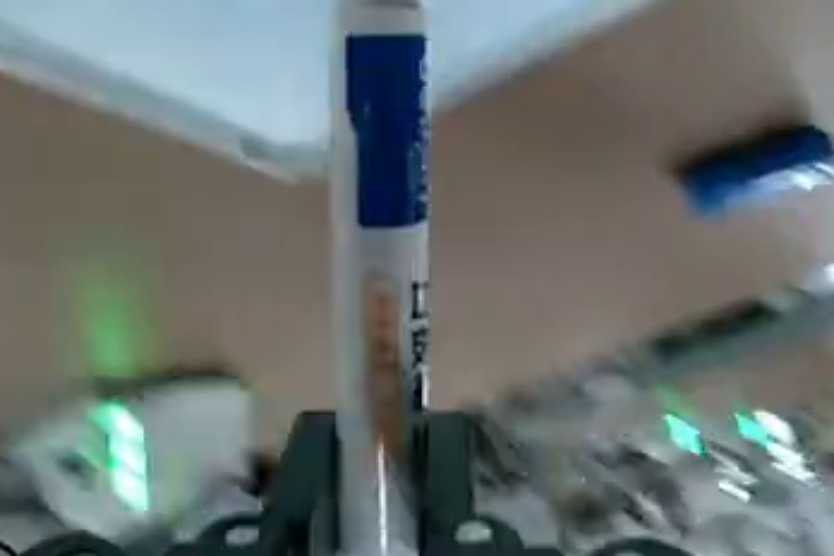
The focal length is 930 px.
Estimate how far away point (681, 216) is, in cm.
83.6
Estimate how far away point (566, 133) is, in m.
0.583
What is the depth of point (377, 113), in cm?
13.1
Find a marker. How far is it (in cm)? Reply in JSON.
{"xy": [379, 20], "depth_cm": 13.0}
